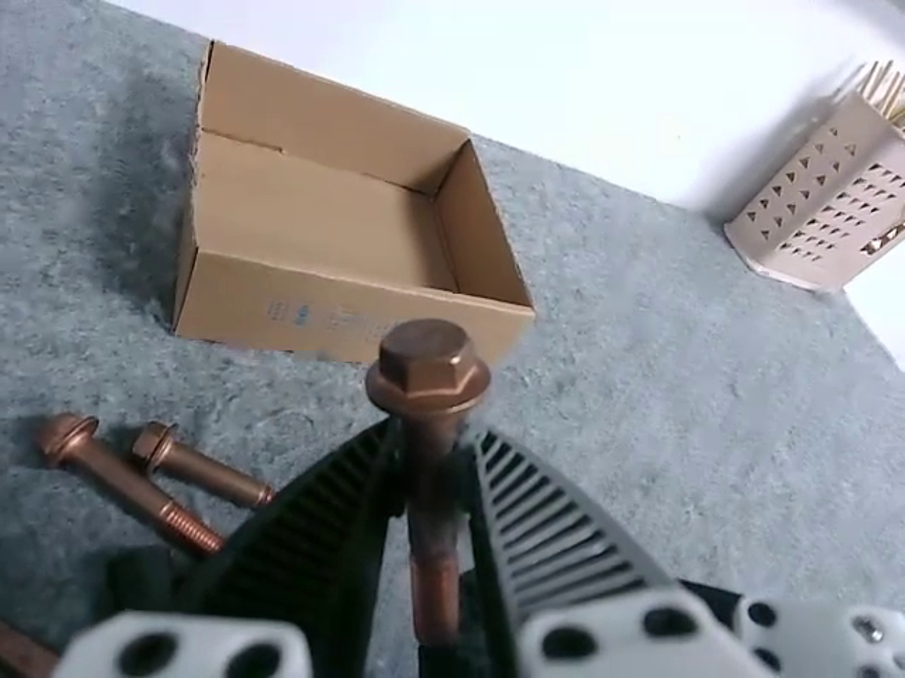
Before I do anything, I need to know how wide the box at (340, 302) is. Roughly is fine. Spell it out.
sixteen centimetres
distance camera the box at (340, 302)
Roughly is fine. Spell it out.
twenty-six centimetres
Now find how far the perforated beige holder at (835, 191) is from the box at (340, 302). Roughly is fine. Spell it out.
forty-nine centimetres
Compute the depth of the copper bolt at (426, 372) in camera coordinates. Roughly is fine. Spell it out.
ten centimetres
